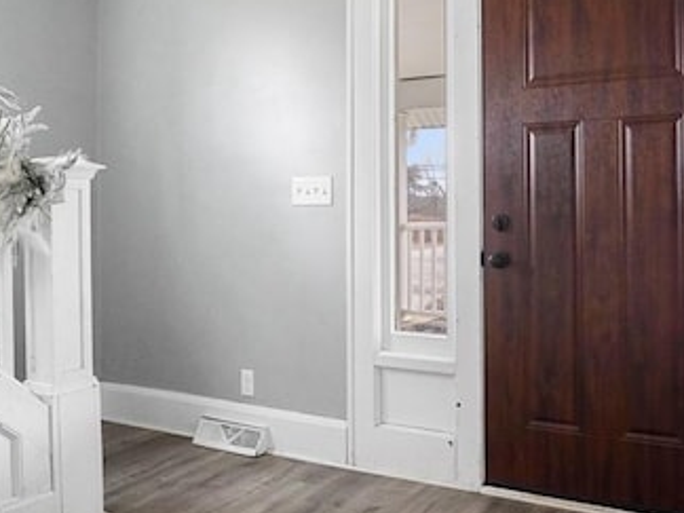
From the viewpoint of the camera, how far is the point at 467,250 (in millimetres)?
2702

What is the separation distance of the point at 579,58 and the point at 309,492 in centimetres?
195

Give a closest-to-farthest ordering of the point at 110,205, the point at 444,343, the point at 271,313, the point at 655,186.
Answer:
1. the point at 655,186
2. the point at 444,343
3. the point at 271,313
4. the point at 110,205

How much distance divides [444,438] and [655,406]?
85 cm

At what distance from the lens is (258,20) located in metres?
3.29

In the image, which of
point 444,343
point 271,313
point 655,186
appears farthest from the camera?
point 271,313

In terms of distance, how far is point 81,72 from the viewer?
3.88m

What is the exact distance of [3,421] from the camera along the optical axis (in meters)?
2.41

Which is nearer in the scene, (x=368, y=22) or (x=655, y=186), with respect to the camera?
(x=655, y=186)

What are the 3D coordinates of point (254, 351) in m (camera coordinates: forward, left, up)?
(3.41, 0.39, -0.43)

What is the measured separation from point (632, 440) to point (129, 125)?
290 centimetres

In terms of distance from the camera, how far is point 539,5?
8.10 ft

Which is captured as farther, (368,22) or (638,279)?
(368,22)

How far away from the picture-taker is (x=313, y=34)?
3.10 metres

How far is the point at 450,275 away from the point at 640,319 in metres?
0.76

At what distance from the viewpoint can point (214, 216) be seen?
11.6 ft

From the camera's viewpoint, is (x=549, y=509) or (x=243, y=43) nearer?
(x=549, y=509)

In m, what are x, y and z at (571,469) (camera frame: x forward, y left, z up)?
(2.53, -0.84, -0.78)

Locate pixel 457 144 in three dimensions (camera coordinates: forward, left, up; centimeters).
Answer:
(270, -46, 44)

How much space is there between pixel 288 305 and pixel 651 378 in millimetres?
1635

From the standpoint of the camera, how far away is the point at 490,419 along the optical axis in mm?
2710

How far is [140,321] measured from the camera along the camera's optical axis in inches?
151

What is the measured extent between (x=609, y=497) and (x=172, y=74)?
2.80 meters
